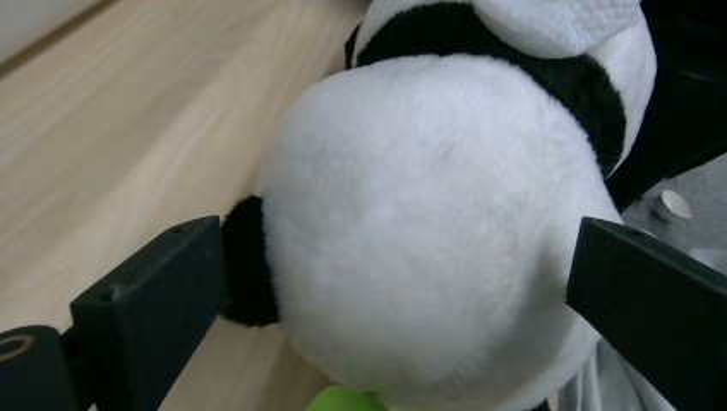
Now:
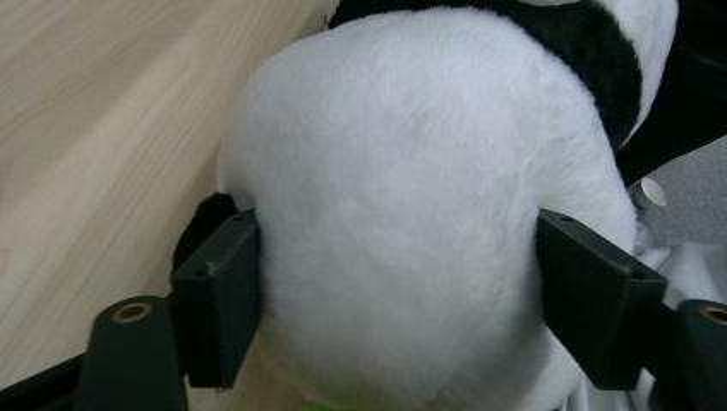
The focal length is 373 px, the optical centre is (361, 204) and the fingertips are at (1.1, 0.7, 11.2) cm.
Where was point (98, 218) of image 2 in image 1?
[144, 238]
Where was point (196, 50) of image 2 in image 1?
[221, 93]
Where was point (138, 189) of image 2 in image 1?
[176, 213]
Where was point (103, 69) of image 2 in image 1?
[145, 115]
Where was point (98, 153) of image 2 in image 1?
[143, 185]
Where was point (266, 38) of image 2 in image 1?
[281, 80]
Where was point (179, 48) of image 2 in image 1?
[207, 93]
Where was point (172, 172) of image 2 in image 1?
[204, 197]
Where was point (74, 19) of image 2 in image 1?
[122, 75]
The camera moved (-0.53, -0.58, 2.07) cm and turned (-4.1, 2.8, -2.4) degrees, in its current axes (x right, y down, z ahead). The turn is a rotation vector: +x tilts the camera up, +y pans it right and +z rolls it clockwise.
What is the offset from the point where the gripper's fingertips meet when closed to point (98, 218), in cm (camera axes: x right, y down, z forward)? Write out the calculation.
Match in image 1: (144, 238)
Lens distortion: small
Corrected for the turn = (144, 238) rotated by (4.1, -2.8, 2.4) degrees = (119, 202)
Parallax in x = 119 - 98 = 21 px
Pixels from centre = 119 - 361 = -242 px
Depth = (focal length * move right - pixels from centre * move ahead) / parallax = (373 * (-0.53) - (-242) * 2.07) / 21 = (-197.69 - (-500.94)) / 21 = 303.25 / 21 = 14.4 cm
Right of the camera ≈ -10.3 cm
Down from the camera ≈ 0.5 cm
Offset = (right, down, depth) - fingertips = (-10.3, 0.5, 14.4) - (1.1, 0.7, 11.2) = (-11.4, -0.2, 3.2) cm
Is that point where the fingertips would close? no
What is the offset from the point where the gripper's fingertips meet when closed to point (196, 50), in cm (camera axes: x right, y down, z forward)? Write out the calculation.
Match in image 1: (221, 93)
Lens distortion: small
Corrected for the turn = (221, 93) rotated by (4.1, -2.8, 2.4) degrees = (202, 54)
Parallax in x = 202 - 196 = 6 px, too small to triangulate
Depth by eye ≈ 19.4 cm
Right of the camera = (x - centre x) * depth / focal length = (196 - 361) * 19.4 / 373 = -8.6 cm
Down from the camera = (y - centre y) * depth / focal length = (50 - 204) * 19.4 / 373 = -8.0 cm
Offset = (right, down, depth) - fingertips = (-8.6, -8.0, 19.4) - (1.1, 0.7, 11.2) = (-9.7, -8.7, 8.2) cm
Is that point where the fingertips would close? no
